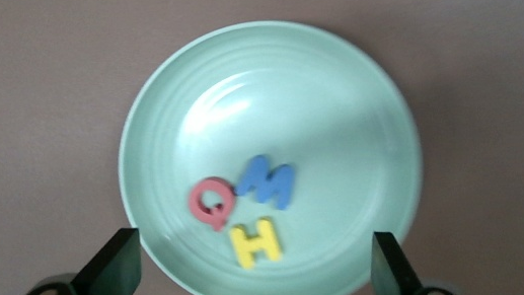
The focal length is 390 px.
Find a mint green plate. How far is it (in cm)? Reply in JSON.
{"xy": [286, 92], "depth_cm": 27.5}
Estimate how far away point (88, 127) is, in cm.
28.5
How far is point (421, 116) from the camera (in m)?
0.281
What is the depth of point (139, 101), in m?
0.258
